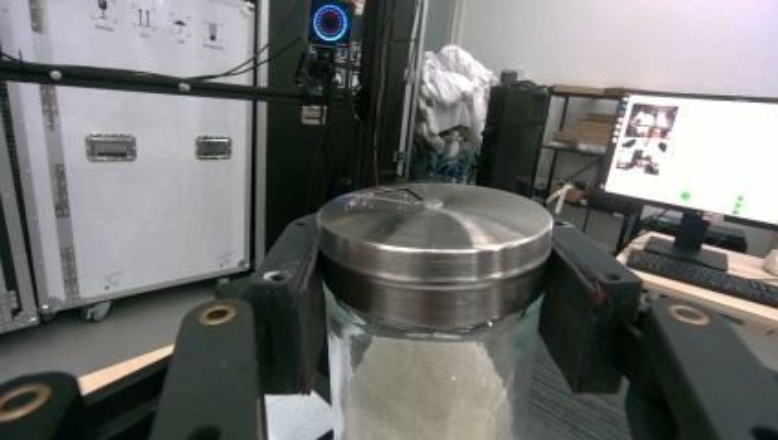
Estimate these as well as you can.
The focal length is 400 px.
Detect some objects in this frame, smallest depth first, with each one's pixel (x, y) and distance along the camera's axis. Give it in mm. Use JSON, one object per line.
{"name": "black keyboard", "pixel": [760, 292], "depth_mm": 1027}
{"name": "computer monitor", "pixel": [703, 158], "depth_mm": 1195}
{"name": "white flight case", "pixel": [19, 310], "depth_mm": 1458}
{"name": "white flight case", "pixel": [125, 193], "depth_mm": 1593}
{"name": "cardboard box", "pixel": [606, 118], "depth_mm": 2684}
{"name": "cardboard box", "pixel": [595, 132], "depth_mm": 2700}
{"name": "cardboard box", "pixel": [558, 88], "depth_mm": 2779}
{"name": "cardboard box", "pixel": [556, 136], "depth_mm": 2886}

